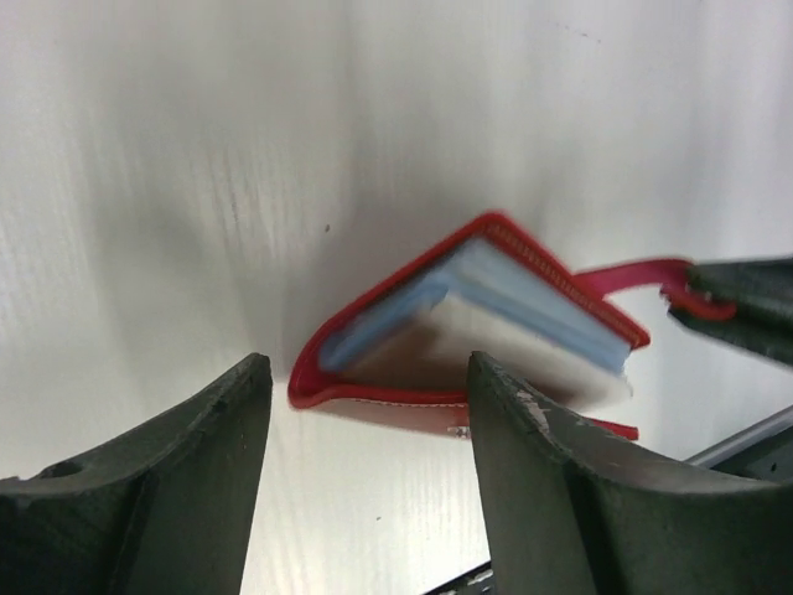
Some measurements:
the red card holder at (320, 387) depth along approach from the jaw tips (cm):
0.6
